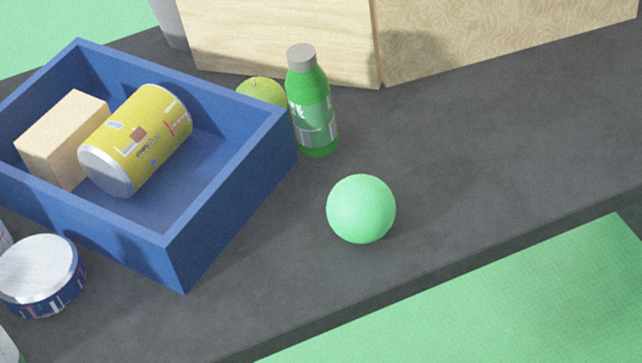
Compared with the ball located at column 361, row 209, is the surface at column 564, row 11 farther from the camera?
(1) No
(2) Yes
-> 2
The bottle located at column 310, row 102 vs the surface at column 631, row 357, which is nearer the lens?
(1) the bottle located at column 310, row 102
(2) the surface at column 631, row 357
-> 1
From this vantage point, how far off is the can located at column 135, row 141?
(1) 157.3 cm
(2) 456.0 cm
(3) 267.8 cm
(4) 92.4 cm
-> 4
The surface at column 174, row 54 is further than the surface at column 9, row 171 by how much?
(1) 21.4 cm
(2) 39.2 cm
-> 1
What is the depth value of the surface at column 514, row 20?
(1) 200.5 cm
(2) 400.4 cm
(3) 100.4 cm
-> 3
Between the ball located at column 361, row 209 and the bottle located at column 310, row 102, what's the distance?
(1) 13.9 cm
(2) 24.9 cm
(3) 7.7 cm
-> 1
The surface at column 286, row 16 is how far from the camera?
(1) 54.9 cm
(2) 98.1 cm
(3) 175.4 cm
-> 2
